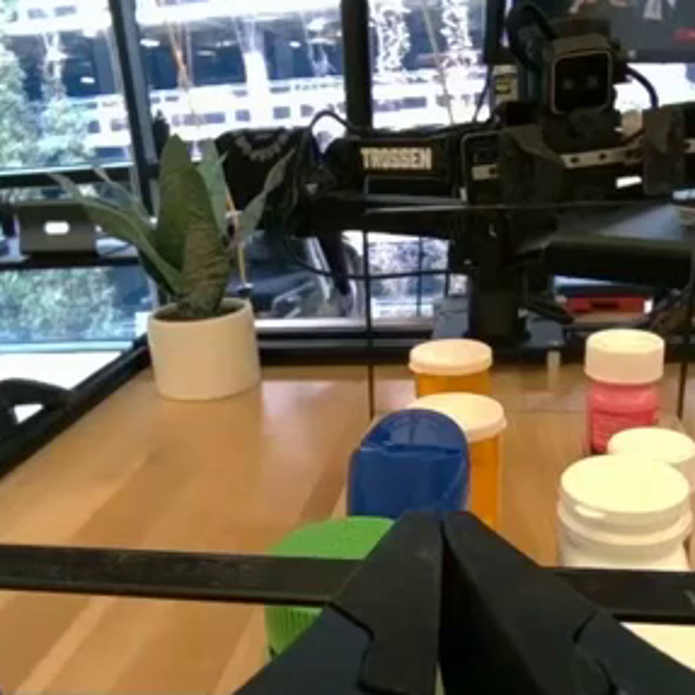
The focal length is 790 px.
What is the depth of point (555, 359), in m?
0.730
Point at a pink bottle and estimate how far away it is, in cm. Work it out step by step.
Pixel: (621, 347)
Edge pixels: (589, 392), (657, 392)
Size in pixels = 657 - 589 = 68 px
True size: about 3.6 cm
Distance = focal length * true size / size in pixels = 790 * 3.6 / 68 = 41.8 cm
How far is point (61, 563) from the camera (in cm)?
14.2
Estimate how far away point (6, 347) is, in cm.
341.3
